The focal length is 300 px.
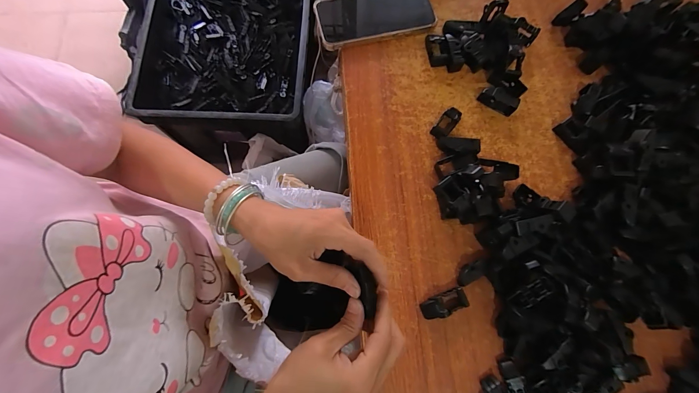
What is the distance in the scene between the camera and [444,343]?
324 mm

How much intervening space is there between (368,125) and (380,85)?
0.202 feet

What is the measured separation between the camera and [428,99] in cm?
40.4

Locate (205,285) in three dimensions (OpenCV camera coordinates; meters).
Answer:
(-0.164, 0.101, 0.335)

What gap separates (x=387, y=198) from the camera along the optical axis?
1.206ft

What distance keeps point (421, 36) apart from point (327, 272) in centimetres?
36.8

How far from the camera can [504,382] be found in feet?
1.00

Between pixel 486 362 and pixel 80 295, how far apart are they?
1.192ft

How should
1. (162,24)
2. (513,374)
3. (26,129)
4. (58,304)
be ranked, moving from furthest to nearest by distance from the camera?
(162,24) > (513,374) > (26,129) > (58,304)

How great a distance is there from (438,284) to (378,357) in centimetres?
14.3

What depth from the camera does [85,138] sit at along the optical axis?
0.25m

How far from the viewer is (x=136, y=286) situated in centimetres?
22.2

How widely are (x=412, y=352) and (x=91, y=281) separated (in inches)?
11.49

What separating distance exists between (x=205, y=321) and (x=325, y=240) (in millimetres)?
193

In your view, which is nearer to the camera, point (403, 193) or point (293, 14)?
point (403, 193)

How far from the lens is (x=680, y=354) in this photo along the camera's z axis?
326 mm

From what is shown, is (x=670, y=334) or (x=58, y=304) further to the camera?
(x=670, y=334)

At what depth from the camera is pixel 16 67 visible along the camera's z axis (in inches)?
8.25

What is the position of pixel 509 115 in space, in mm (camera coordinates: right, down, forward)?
(218, -110, 401)

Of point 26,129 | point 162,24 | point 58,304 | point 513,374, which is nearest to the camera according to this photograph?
point 58,304

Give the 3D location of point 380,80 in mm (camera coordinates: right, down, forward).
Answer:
(43, -160, 409)

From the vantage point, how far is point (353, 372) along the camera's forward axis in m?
0.22

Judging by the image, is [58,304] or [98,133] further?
[98,133]
